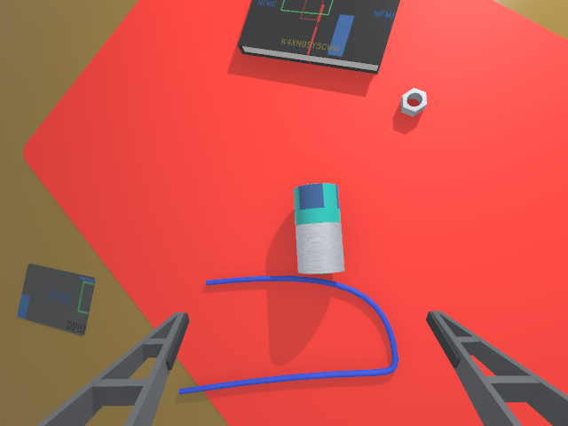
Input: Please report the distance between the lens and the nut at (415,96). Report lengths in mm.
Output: 208 mm.
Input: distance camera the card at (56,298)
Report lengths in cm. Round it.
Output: 27 cm.
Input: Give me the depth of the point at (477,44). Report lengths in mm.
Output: 206 mm.
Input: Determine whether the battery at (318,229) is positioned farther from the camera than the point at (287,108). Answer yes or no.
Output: No.
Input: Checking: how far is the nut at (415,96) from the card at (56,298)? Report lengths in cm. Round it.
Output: 37 cm.
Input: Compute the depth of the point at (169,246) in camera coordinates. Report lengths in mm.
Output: 247 mm.
